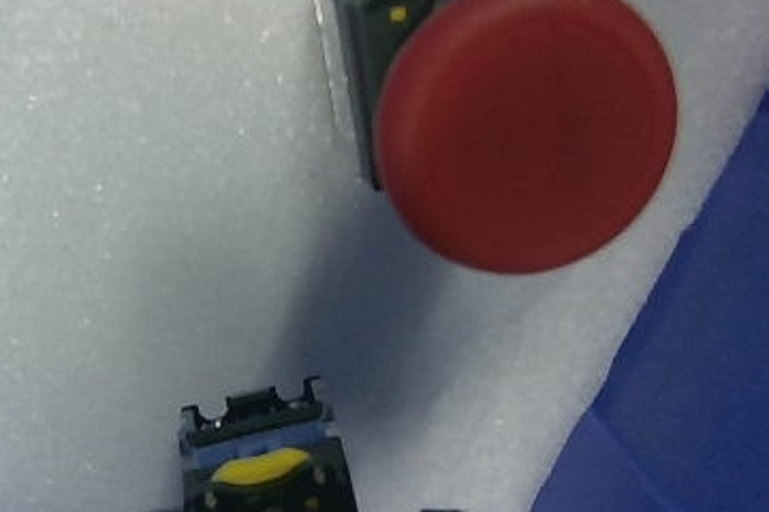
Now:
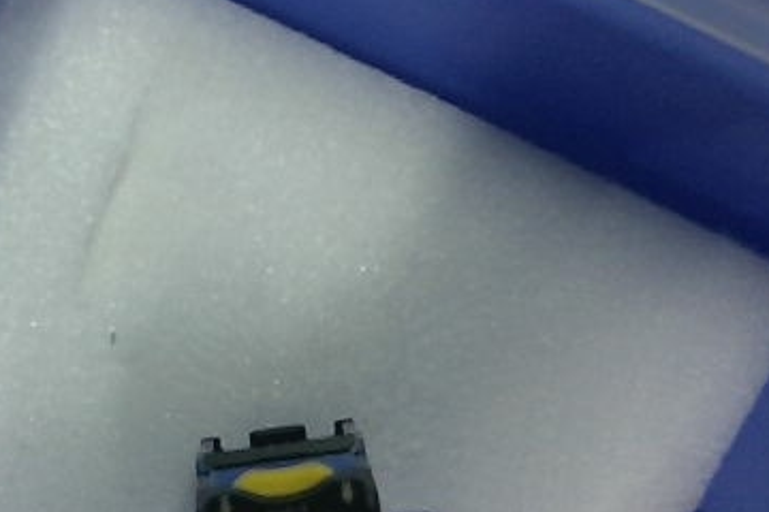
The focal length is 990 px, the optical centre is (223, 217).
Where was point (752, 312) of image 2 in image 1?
out of view
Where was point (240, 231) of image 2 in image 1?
out of view
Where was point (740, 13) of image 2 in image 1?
out of view
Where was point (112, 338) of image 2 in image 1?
out of view
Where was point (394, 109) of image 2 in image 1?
out of view
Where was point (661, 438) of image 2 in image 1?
out of view
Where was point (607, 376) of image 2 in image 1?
out of view
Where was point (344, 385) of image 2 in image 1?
out of view
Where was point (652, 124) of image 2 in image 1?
out of view
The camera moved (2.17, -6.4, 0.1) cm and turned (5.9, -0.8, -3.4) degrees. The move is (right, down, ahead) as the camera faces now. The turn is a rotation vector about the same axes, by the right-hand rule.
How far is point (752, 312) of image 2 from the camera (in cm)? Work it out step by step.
Match in image 1: out of view, so can't triangulate
Depth by eye ≈ 19.3 cm
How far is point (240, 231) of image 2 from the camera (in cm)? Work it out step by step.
Match in image 1: out of view, so can't triangulate
Depth by eye ≈ 19.1 cm
